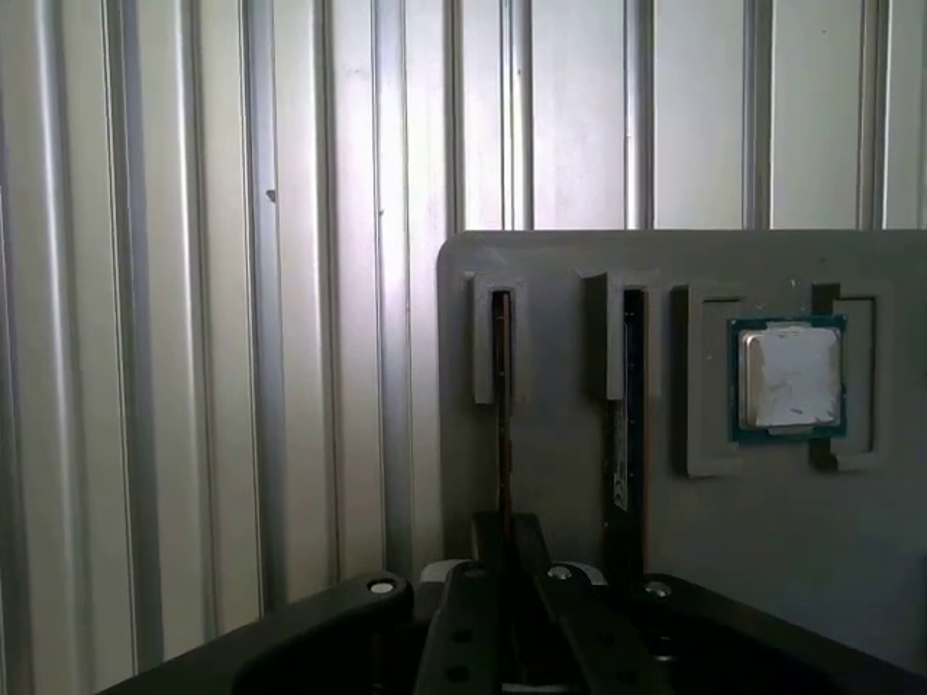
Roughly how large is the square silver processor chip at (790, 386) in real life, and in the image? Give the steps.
True span ≈ 3.2 cm
Endpoints: (790, 323), (790, 429)
Span in the image = 429 − 323 = 106 px
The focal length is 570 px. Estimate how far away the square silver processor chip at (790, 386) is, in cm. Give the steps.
Depth = focal length × true span ÷ span in the image = 570 × 3.2 ÷ 106 = 17.2 cm
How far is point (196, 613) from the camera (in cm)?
18.1
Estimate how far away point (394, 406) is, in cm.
18.1
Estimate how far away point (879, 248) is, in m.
0.18
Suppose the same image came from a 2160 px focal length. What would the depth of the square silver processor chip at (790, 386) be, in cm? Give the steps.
Depth = focal length × true span ÷ span in the image = 2160 × 3.2 ÷ 106 = 65.2 cm
